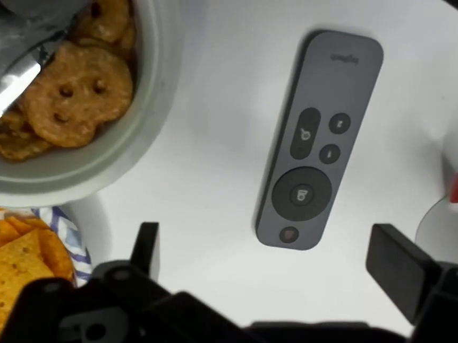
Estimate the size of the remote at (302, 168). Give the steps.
True size: about 14.2 cm
Edges: (276, 247), (348, 32)
Size in pixels = sqrt((348 - 276)^2 + (247 - 32)^2) = 227 px
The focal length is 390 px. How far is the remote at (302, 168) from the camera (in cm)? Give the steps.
Distance from the camera = focal length * true size / size in pixels = 390 * 14.2 / 227 = 24.4 cm
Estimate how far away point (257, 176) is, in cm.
25.5
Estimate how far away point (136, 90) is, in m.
0.200
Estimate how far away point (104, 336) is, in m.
0.115
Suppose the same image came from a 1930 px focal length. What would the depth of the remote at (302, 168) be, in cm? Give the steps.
Distance from the camera = focal length * true size / size in pixels = 1930 * 14.2 / 227 = 120.7 cm
